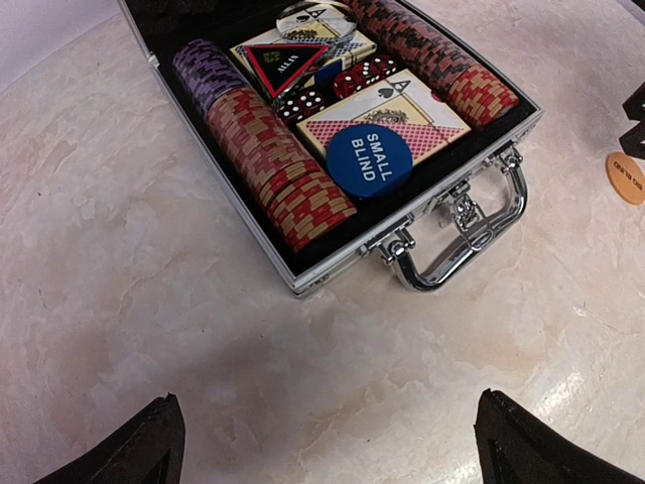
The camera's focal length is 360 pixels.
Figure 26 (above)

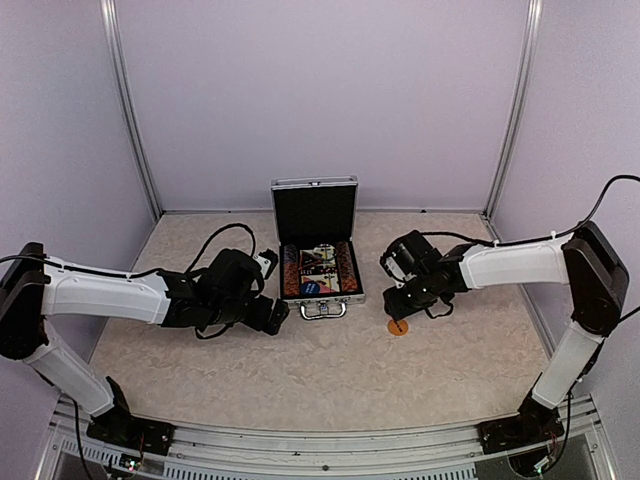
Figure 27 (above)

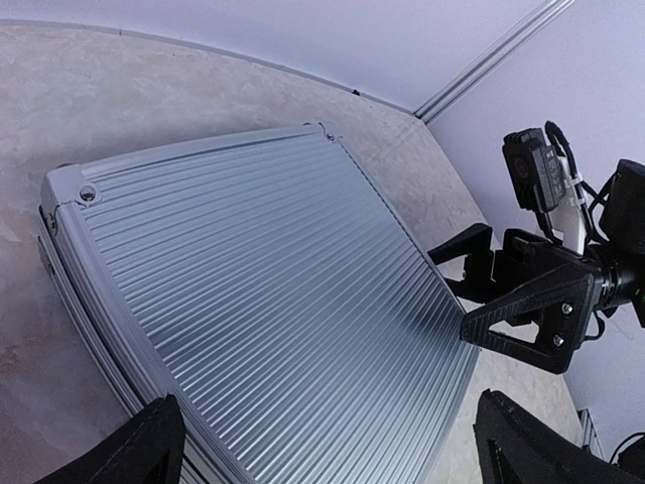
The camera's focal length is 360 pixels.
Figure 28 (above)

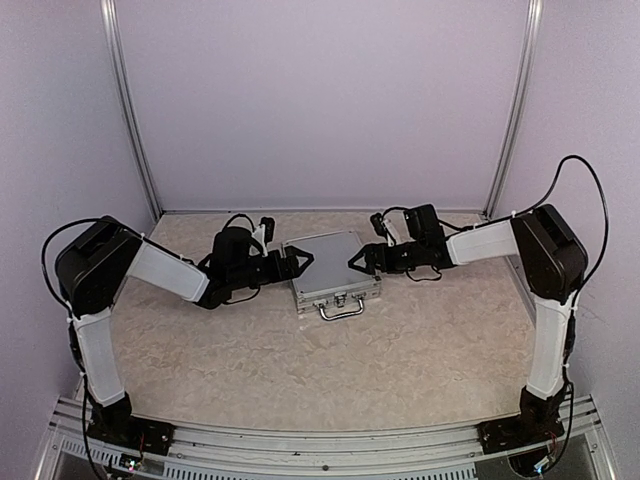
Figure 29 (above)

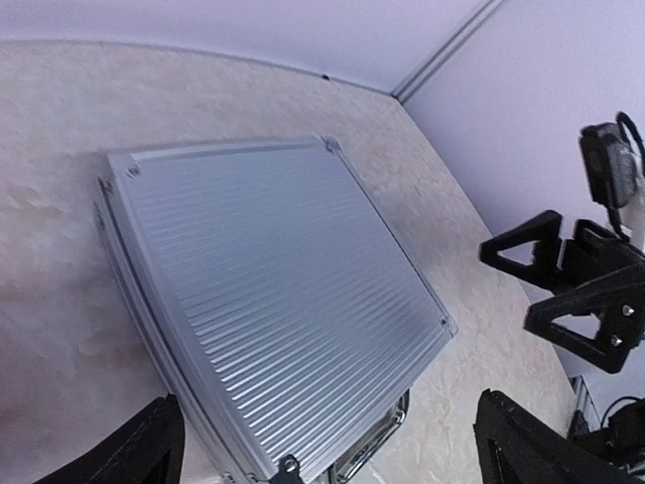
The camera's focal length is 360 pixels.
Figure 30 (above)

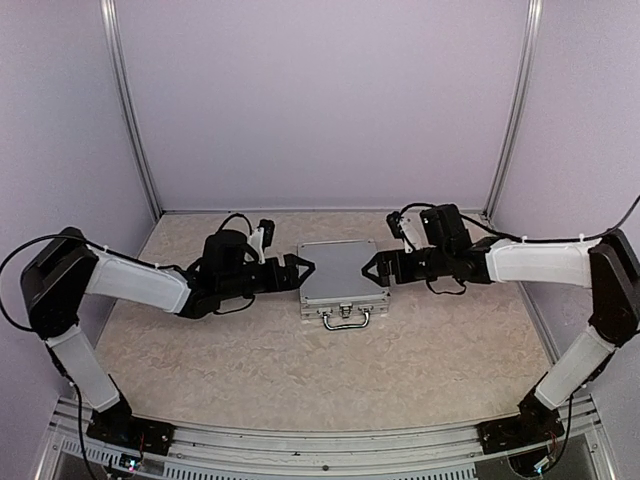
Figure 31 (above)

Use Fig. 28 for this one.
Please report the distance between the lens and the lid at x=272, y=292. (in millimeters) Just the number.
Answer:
157
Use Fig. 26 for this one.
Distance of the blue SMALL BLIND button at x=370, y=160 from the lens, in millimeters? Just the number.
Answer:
192
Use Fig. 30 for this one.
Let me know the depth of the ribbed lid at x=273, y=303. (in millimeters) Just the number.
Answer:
190
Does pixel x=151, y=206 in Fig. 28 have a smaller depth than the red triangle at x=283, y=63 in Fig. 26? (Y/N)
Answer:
Y
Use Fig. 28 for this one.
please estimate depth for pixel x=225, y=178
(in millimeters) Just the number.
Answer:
178
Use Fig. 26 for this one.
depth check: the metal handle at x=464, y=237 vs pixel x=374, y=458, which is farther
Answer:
metal handle at x=464, y=237
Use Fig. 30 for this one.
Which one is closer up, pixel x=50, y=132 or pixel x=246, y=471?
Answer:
pixel x=246, y=471
